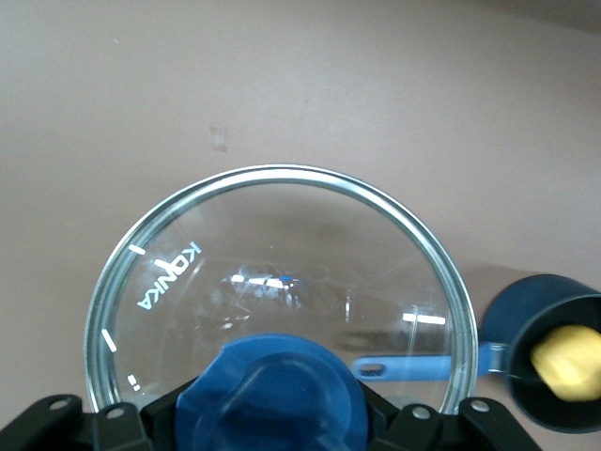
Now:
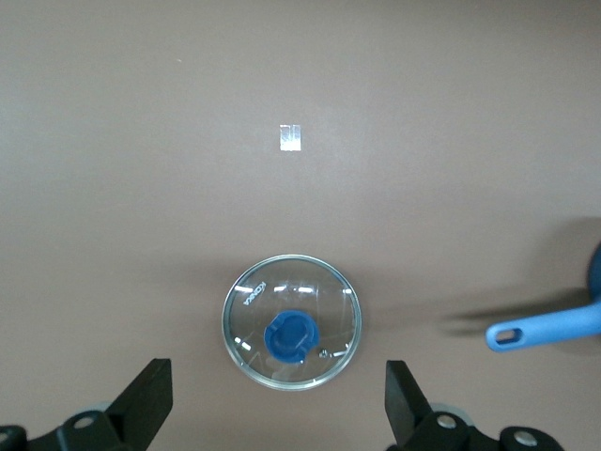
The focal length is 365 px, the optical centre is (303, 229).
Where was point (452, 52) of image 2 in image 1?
[394, 77]
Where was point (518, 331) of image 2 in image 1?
[383, 366]
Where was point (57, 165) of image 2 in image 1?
out of view
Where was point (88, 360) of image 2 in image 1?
[8, 311]
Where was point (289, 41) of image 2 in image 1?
[229, 38]
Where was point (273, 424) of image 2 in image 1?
hidden
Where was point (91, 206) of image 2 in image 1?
[19, 171]
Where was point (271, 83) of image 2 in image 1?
[206, 79]
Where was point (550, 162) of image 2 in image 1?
[471, 206]
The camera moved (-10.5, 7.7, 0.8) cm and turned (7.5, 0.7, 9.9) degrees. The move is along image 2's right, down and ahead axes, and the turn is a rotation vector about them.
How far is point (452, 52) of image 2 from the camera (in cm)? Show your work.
Same point in image 1: (394, 77)
Lens distortion: small
Without the rotation = (394, 77) rotated by (-7.5, -0.7, -9.9) degrees = (363, 118)
Disparity in x = 363 - 452 = -89 px
Pixels from centre = 363 - 303 = 60 px
Depth = (focal length * move right - pixels from centre * move ahead) / disparity = (365 * (-10.5) - 60 * 0.8) / (-89) = (-3832.5 - 48) / (-89) = -3880.5 / (-89) = 43.6 cm
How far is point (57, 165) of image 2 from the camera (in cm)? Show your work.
Same point in image 1: out of view, so can't triangulate
Depth by eye: about 43.6 cm
